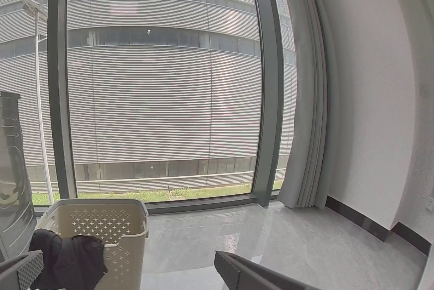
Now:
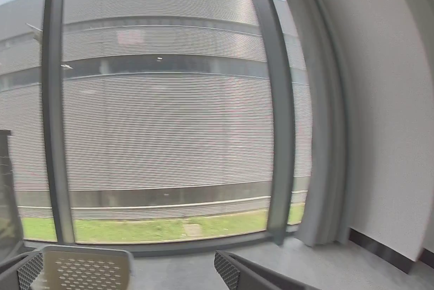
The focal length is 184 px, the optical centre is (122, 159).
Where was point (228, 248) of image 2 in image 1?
[216, 207]
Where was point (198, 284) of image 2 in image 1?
[195, 236]
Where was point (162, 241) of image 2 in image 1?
[159, 200]
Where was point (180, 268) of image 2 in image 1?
[178, 223]
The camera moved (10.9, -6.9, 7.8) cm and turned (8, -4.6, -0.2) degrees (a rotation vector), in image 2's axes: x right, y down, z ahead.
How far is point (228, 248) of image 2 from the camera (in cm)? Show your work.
Same point in image 1: (216, 207)
Lens distortion: too large to triangulate
Depth by eye ~ 108.6 cm
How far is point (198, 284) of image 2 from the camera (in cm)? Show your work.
Same point in image 1: (195, 236)
Lens distortion: too large to triangulate
Depth by eye ~ 82.3 cm
